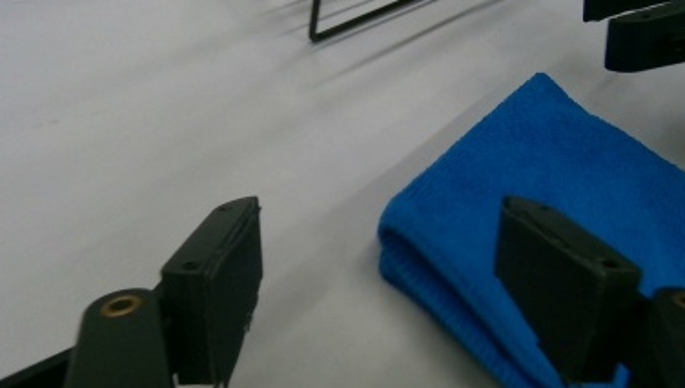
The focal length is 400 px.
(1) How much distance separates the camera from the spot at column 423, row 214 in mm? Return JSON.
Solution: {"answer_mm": 161}
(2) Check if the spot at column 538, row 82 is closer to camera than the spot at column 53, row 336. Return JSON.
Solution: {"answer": false}
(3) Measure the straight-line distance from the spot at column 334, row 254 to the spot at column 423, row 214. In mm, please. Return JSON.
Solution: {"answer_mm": 40}
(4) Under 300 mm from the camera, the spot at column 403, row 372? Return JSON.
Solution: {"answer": true}
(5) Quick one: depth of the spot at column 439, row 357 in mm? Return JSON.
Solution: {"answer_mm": 144}
